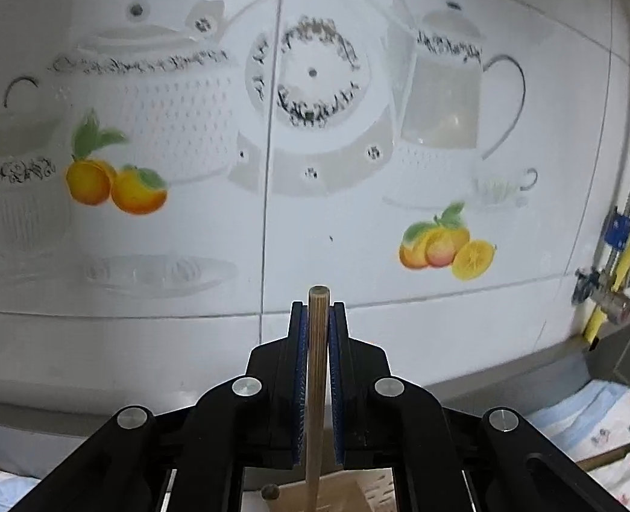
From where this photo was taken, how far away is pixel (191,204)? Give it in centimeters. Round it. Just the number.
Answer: 21
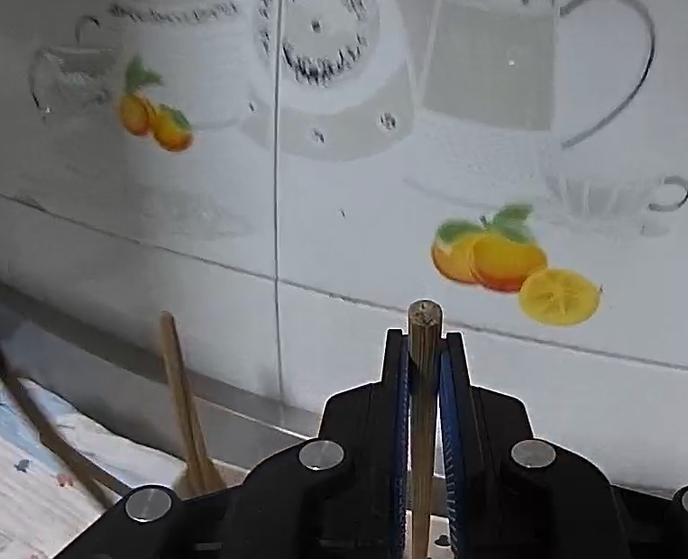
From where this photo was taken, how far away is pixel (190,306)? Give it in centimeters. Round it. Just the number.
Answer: 41
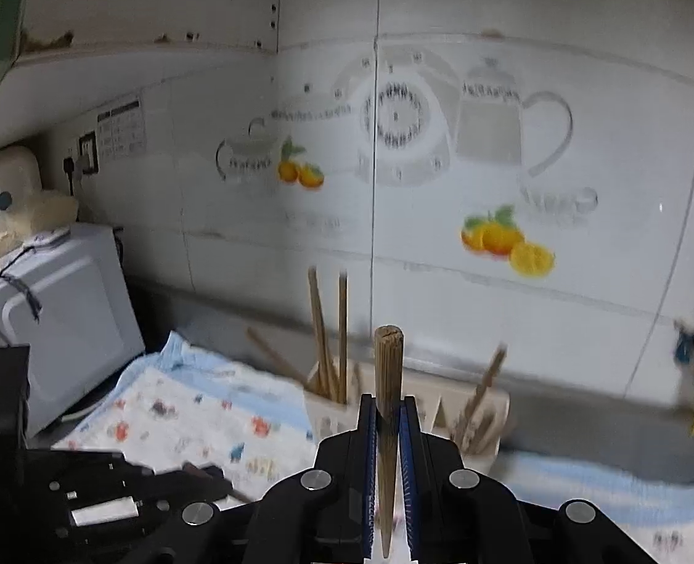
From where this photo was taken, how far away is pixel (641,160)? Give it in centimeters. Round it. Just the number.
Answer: 26
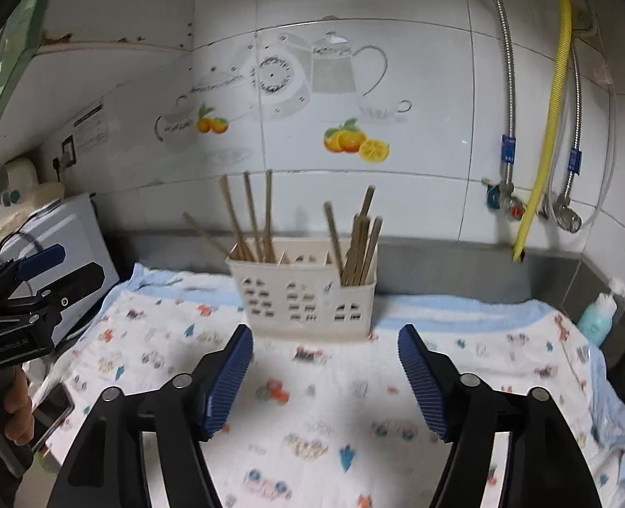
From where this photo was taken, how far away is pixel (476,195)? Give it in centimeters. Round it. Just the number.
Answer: 36
